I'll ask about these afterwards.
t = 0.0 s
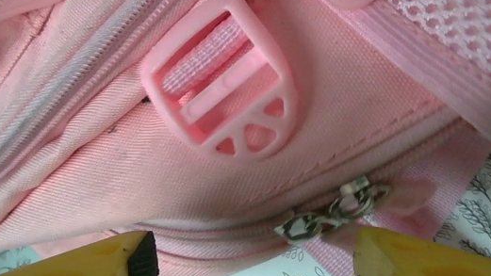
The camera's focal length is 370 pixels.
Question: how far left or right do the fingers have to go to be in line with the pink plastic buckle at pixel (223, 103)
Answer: 7 millimetres left

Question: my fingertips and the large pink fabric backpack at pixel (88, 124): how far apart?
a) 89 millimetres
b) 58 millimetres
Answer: b

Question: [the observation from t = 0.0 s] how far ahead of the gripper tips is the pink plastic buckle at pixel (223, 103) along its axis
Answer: 14 millimetres

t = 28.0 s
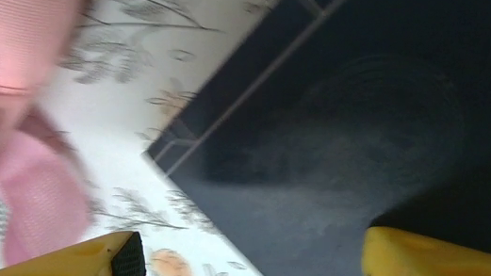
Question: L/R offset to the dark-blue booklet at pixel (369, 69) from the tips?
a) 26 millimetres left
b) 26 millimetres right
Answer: b

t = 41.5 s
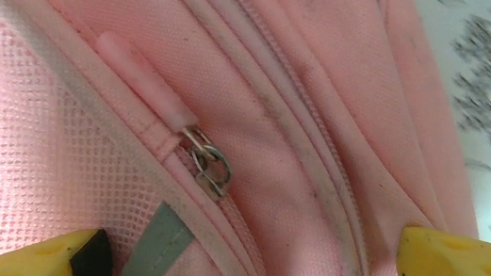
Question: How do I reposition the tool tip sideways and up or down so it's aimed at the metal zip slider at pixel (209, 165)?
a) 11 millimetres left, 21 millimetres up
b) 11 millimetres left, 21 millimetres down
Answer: a

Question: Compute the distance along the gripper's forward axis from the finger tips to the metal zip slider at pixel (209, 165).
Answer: 5 millimetres

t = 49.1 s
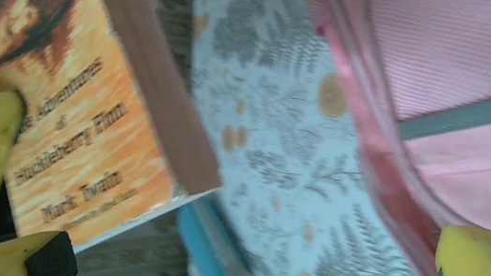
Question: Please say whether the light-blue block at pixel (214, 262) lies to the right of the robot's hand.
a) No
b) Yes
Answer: a

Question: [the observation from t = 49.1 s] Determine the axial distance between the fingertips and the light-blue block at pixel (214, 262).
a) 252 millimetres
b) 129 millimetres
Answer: a

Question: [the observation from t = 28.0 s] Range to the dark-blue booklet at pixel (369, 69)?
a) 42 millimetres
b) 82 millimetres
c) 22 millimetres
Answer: b

